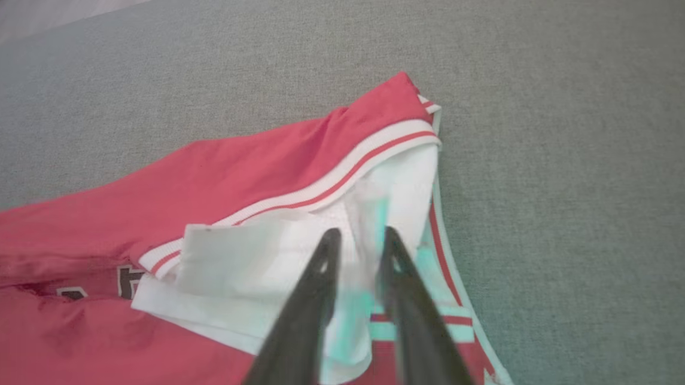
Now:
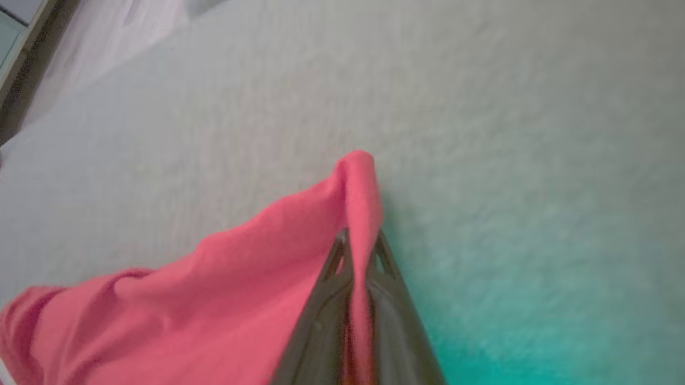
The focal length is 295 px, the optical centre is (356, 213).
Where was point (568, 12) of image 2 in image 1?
[403, 70]
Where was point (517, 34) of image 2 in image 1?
[373, 76]
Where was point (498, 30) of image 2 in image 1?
[363, 71]
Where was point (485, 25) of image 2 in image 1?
[357, 66]
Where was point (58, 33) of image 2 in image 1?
out of view
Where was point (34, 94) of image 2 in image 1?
out of view
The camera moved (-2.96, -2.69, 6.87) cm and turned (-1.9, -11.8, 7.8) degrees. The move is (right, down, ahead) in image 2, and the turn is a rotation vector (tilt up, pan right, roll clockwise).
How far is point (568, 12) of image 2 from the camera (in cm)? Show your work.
Match in image 1: (403, 70)
Lens distortion: too large to triangulate
Depth by eye ≈ 11.6 cm
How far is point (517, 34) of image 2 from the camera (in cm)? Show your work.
Match in image 1: (373, 76)
Lens distortion: small
With the camera's turn undone = (373, 76) rotated by (1.9, 11.8, -7.8) degrees = (416, 55)
Parallax in x = 416 − 517 = -101 px
Pixels from centre = 416 − 356 = 60 px
Depth = (focal length × move right − pixels from centre × move ahead) ÷ parallax = (295 × (-2.96) − 60 × 6.87) ÷ (-101) = (-873.2 − 412.2) ÷ (-101) = -1285.4 ÷ (-101) = 12.7 cm
